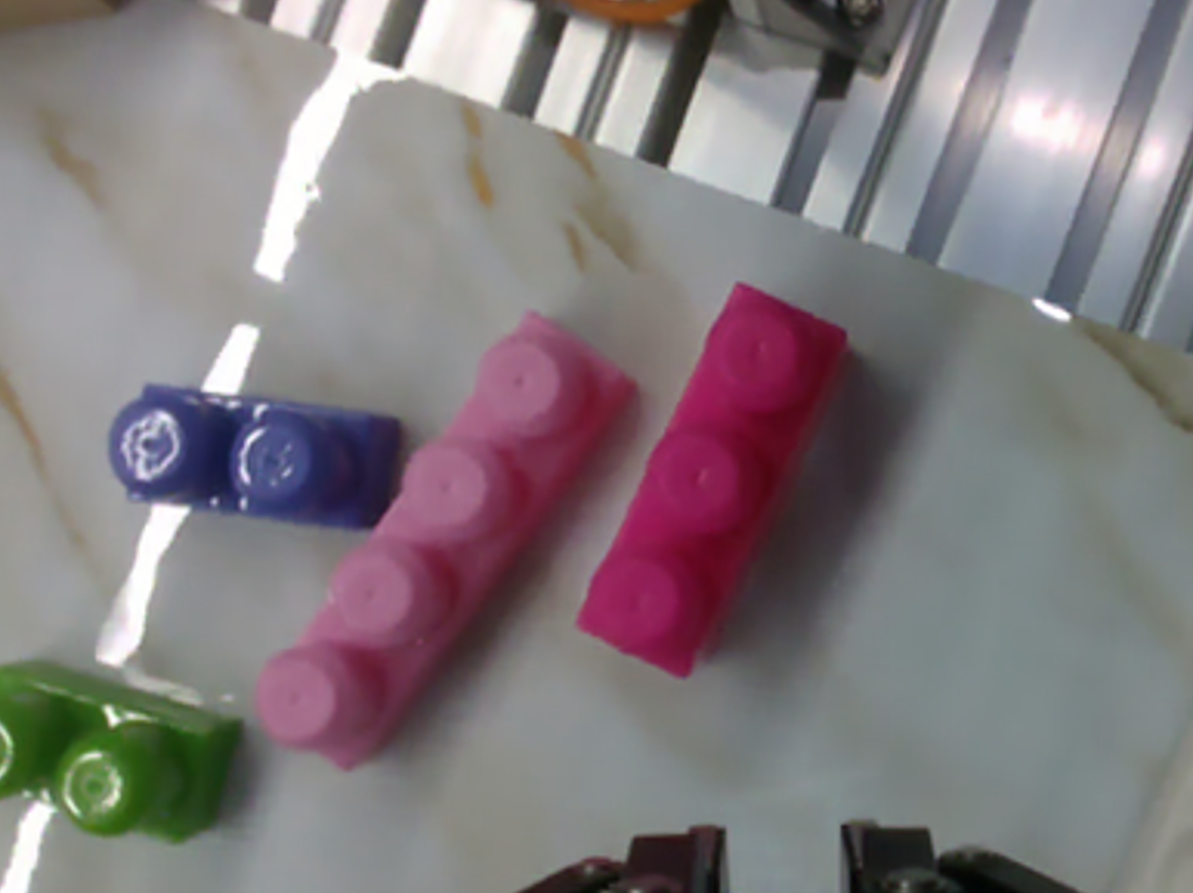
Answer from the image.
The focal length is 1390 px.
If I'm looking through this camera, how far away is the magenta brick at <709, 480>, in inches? 12.7
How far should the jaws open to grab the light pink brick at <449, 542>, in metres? 0.034
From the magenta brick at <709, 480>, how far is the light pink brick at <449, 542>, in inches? 3.0
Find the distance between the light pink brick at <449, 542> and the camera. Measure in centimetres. 35.4
